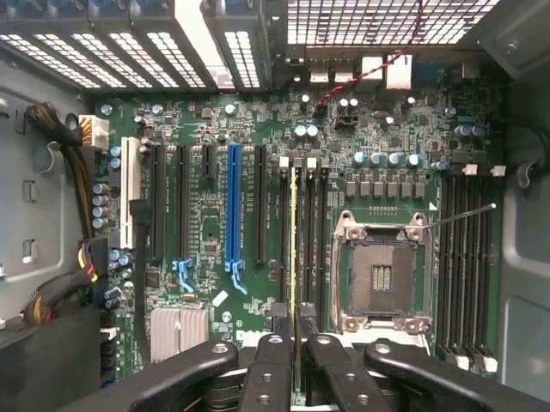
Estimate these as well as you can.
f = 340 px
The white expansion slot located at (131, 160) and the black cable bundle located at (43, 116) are 65 mm apart.
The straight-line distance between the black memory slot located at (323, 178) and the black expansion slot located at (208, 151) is 91 mm.
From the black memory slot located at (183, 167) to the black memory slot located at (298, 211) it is 96 mm.
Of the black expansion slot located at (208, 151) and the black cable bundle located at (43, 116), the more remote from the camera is the black expansion slot.
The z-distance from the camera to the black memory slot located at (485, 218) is 258 mm.
